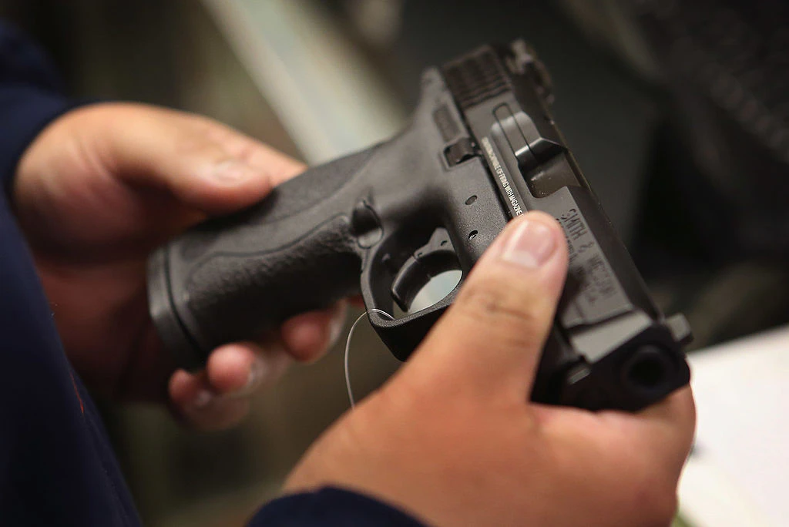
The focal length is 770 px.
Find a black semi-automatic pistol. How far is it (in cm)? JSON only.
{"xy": [428, 237], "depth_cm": 24.8}
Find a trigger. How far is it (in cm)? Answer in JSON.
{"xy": [424, 267], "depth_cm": 24.6}
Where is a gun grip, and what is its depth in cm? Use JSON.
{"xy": [259, 264], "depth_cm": 26.0}
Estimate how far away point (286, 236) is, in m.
0.259
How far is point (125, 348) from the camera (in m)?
0.335
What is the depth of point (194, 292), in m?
0.264
